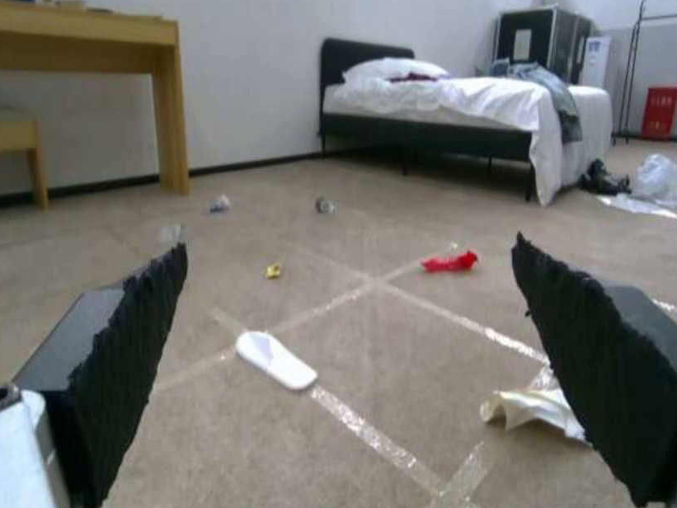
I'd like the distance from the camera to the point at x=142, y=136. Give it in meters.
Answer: The point at x=142, y=136 sits about 2.72 meters away.
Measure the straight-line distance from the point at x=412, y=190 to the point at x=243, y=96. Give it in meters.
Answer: I'd say 1.50 meters.
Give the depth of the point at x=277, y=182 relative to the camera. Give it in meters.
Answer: Roughly 2.96 meters from the viewpoint.
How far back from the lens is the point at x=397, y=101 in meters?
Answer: Looks like 3.33 meters.
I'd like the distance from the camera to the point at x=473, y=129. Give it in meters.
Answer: Roughly 2.92 meters.
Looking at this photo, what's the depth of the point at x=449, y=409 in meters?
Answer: Around 0.92 meters.
